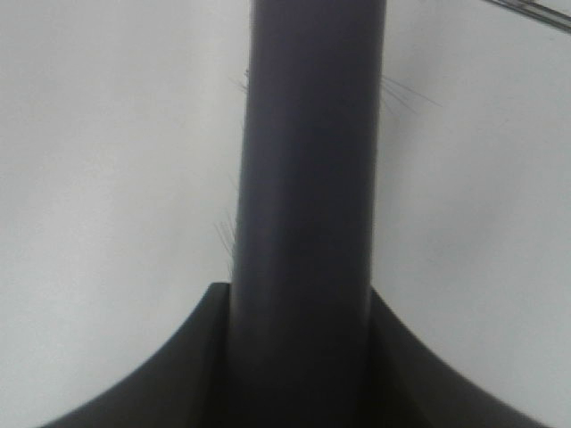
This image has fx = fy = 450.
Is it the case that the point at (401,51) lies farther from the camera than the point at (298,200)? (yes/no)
Yes.

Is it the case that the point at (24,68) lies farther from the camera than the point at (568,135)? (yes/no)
No.

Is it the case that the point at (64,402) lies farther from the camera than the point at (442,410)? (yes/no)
Yes.

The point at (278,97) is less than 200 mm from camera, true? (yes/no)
Yes.

